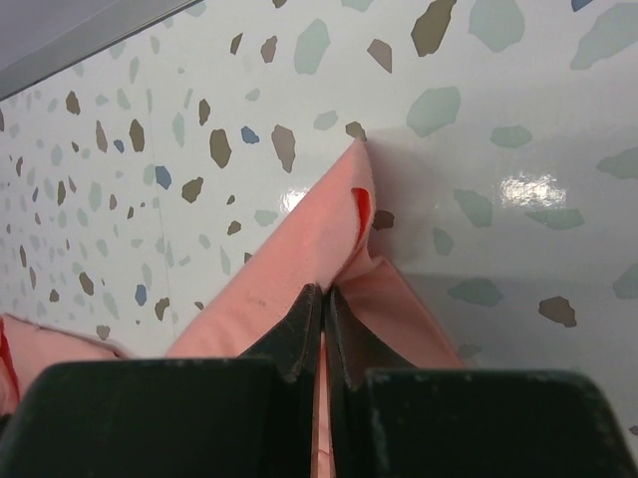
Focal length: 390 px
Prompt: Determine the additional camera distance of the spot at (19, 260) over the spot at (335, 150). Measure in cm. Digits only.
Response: 19.7

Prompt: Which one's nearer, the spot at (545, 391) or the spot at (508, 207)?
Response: spot at (545, 391)

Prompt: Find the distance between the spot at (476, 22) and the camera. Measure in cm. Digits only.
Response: 12.2

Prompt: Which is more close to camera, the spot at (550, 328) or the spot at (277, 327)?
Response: spot at (277, 327)

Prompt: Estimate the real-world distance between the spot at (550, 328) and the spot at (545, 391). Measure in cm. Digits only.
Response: 10.6

